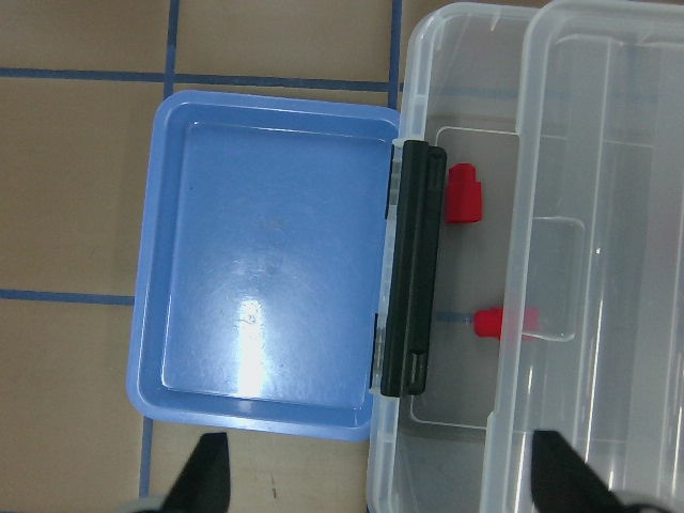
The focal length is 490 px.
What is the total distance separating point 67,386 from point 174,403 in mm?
126

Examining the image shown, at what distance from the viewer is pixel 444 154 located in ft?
1.177

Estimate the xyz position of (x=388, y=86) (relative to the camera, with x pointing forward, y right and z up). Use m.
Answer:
(0.528, 0.045, 0.182)

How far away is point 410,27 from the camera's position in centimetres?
53.0

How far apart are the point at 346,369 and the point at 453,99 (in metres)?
0.303

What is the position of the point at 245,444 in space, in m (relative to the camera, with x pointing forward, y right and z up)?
(0.518, -0.106, -0.198)

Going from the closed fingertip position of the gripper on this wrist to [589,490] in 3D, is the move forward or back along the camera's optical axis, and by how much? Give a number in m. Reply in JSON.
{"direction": "back", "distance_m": 0.048}

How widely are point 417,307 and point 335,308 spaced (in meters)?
0.181

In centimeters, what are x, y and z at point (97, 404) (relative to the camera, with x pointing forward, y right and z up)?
(52.4, -26.4, -15.8)

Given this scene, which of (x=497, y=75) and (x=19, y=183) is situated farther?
(x=19, y=183)

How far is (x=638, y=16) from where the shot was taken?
338mm

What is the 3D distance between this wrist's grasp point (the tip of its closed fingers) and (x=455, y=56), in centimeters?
35.1

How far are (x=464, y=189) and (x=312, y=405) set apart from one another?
27.1 cm

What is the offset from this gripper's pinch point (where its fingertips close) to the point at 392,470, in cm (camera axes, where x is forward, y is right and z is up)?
(18.6, 2.1, -9.2)

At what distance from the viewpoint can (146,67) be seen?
0.535 meters

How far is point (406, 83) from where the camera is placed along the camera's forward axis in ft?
1.192

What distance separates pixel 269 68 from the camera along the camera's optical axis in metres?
0.531

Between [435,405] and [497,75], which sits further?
[435,405]

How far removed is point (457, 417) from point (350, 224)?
23.0 cm

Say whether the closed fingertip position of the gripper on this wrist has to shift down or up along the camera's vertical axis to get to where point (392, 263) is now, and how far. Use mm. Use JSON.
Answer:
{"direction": "up", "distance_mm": 53}

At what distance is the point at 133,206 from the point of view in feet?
1.738

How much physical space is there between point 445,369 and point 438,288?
8.5 centimetres

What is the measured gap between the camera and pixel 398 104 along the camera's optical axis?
52.8 cm

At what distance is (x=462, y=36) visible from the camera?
0.384m
